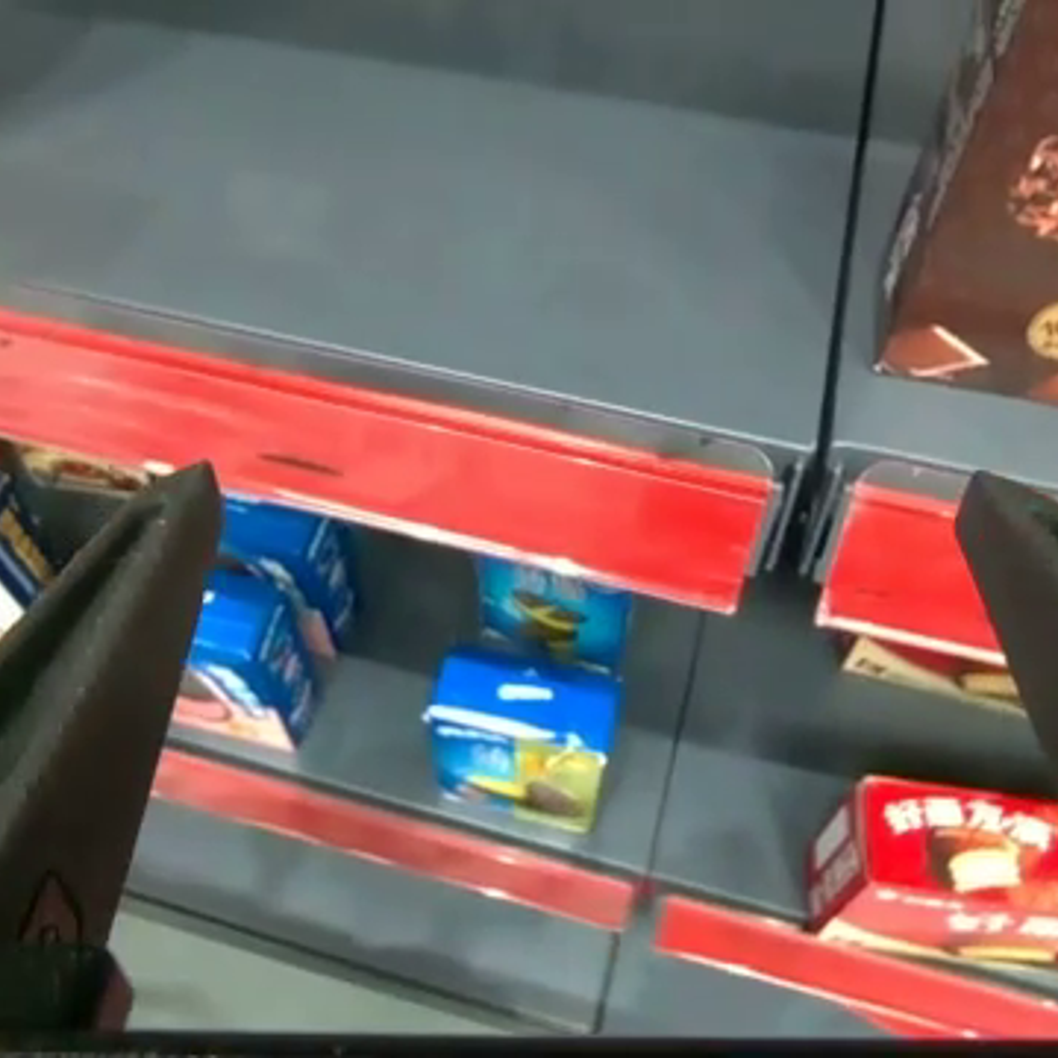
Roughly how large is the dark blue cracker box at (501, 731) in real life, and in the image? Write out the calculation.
True size ≈ 9.3 cm
Edge pixels: (427, 714), (608, 756)
Size in pixels = √((608 - 427)² + (756 - 714)²) = 186 px
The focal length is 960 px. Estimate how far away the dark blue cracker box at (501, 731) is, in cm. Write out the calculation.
Depth = focal length · true size / size in pixels = 960 · 9.3 / 186 = 48.0 cm
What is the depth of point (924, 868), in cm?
45.8
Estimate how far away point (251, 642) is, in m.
0.503
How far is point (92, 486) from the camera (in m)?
0.693
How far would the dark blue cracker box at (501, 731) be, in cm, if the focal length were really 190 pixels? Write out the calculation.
Depth = focal length · true size / size in pixels = 190 · 9.3 / 186 = 9.5 cm
